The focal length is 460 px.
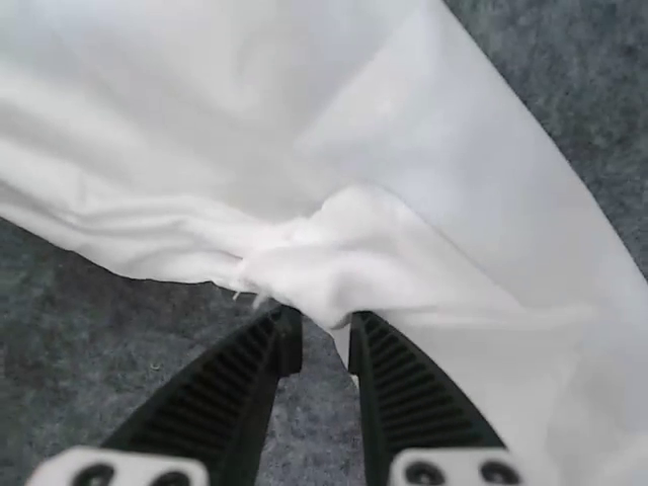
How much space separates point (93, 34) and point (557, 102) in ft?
0.465

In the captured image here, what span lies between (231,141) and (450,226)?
71mm

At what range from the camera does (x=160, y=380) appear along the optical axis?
0.558ft

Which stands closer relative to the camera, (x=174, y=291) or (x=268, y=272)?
(x=268, y=272)

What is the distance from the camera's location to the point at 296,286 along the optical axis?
13.3 centimetres

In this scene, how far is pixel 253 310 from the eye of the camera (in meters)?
0.165

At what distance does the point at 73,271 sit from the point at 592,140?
0.183 m

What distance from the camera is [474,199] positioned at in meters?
0.143

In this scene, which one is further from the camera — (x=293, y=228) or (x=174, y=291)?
(x=174, y=291)

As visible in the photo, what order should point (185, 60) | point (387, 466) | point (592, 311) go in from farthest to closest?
point (592, 311) > point (185, 60) > point (387, 466)

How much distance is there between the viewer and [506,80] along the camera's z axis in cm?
14.9

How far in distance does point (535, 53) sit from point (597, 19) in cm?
2.2

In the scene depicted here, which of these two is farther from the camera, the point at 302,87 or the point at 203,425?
the point at 302,87

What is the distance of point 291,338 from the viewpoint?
11.9 centimetres

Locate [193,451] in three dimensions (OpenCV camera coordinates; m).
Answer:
(-0.024, 0.035, 0.078)

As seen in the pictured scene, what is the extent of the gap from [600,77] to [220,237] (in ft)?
0.439

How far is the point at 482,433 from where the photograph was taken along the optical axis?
0.273ft

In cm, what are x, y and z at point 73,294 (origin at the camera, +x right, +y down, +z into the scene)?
(-9.0, 1.8, 15.9)

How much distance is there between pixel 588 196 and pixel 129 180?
0.147 m

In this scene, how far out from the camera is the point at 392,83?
13.3 centimetres

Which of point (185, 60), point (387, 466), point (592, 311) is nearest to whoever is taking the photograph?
point (387, 466)

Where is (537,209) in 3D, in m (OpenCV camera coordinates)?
(0.065, -0.011, 0.148)

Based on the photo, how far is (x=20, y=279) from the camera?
15.6cm
